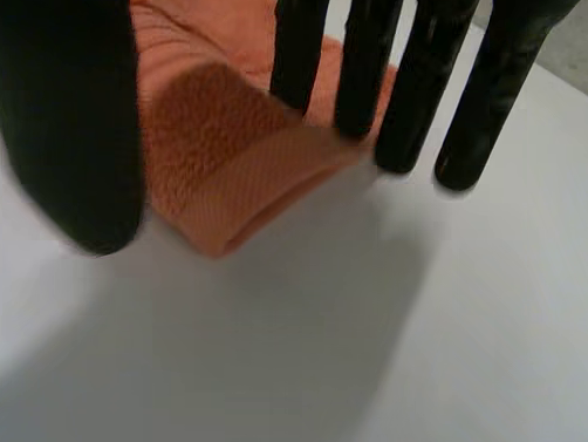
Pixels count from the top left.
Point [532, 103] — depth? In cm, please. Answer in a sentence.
In camera coordinates, point [532, 103] has a depth of 40.0 cm.
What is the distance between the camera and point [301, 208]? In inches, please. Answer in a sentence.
In camera coordinates, point [301, 208] has a depth of 6.9 in.
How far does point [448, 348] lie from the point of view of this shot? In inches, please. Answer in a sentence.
In camera coordinates, point [448, 348] has a depth of 6.2 in.
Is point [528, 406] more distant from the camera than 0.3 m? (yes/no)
No
